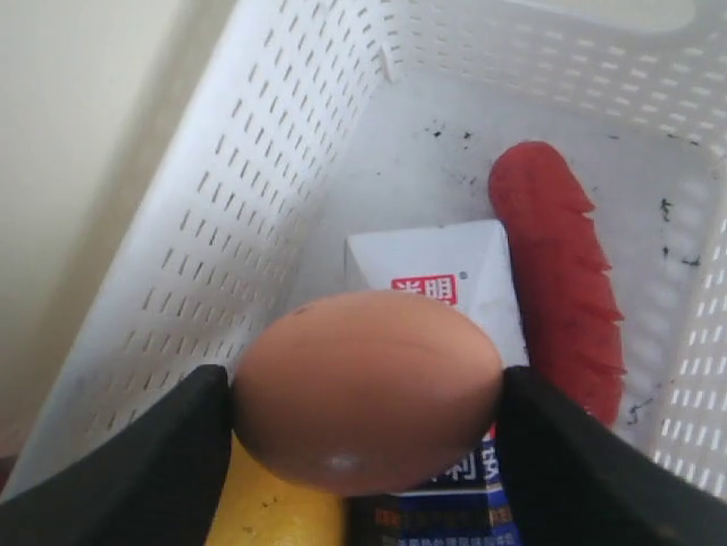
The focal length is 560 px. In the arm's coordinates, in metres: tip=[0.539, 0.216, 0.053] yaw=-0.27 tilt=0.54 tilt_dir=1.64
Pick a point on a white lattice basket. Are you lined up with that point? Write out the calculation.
White lattice basket: at (339, 118)
Spot straight below the gripper: (368, 407)
Offset right in the picture ≈ -0.021 m
Offset up in the picture ≈ 0.090 m
Picture right, in the arm's axes = (cos(yaw), sin(yaw)) = (cos(-0.27), sin(-0.27)) = (0.964, -0.267)
Picture up, in the arm's axes = (-sin(yaw), cos(yaw)) = (0.267, 0.964)
Move = offset right · picture right + offset up · picture up = -0.021 · (0.964, -0.267) + 0.090 · (0.267, 0.964) = (0.004, 0.092) m
Goal = tip + move = (0.539, 0.216) + (0.004, 0.092) = (0.543, 0.308) m
Distance to move = √(0.004² + 0.092²) = 0.092 m
Lined up (within 0.02 m)? 0.092 ≥ 0.02, so no
